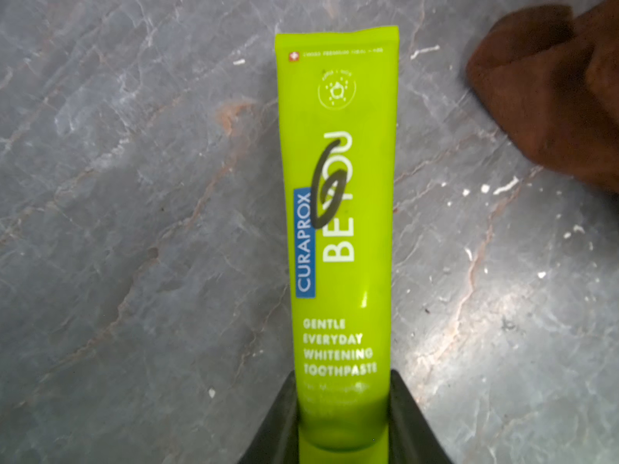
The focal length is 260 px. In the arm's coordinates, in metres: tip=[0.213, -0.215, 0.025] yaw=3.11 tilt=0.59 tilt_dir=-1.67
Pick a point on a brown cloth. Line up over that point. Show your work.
Brown cloth: at (596, 87)
Where the gripper would land: (342, 381)
Gap right in the image ≈ 0.106 m
Gap up in the image ≈ 0.107 m
Image right, in the arm's axes = (cos(yaw), sin(yaw)) = (cos(3.11), sin(3.11)) = (-1.000, 0.032)
Image up, in the arm's axes = (-sin(yaw), cos(yaw)) = (-0.032, -1.000)
Move = gap right × image right + gap up × image up = 0.106 × (-1.000, 0.032) + 0.107 × (-0.032, -1.000) = (-0.109, -0.104) m
New position = tip + move = (0.213, -0.215) + (-0.109, -0.104) = (0.104, -0.319) m
Length of the move = √((-0.109)² + (-0.104)²) = 0.151 m
Lined up already (within 0.02 m)? 0.151 ≥ 0.02, so no
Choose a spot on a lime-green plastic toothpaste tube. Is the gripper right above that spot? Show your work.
Lime-green plastic toothpaste tube: at (338, 71)
Where the gripper would land: (342, 381)
Gap right in the image ≈ -0.002 m
Gap up in the image ≈ 0.102 m
Image right, in the arm's axes = (cos(yaw), sin(yaw)) = (cos(3.11), sin(3.11)) = (-1.000, 0.032)
Image up, in the arm's axes = (-sin(yaw), cos(yaw)) = (-0.032, -1.000)
Move = gap right × image right + gap up × image up = -0.002 × (-1.000, 0.032) + 0.102 × (-0.032, -1.000) = (-0.001, -0.102) m
New position = tip + move = (0.213, -0.215) + (-0.001, -0.102) = (0.212, -0.317) m
Length of the move = √((-0.001)² + (-0.102)²) = 0.102 m
Lined up (within 0.02 m)? 0.102 ≥ 0.02, so no
